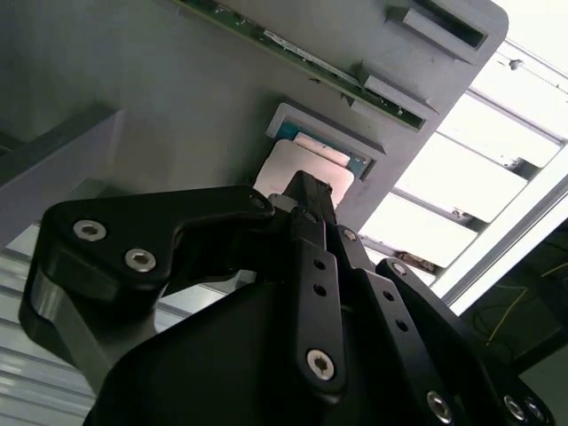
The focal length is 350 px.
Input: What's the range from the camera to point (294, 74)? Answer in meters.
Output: 0.163 meters
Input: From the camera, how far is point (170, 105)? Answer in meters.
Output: 0.173 meters
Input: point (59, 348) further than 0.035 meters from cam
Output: Yes
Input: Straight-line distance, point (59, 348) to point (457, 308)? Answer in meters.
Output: 0.242 meters
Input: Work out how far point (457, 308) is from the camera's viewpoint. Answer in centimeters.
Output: 24.4 centimeters
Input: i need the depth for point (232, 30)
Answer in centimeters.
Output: 12.6 centimeters
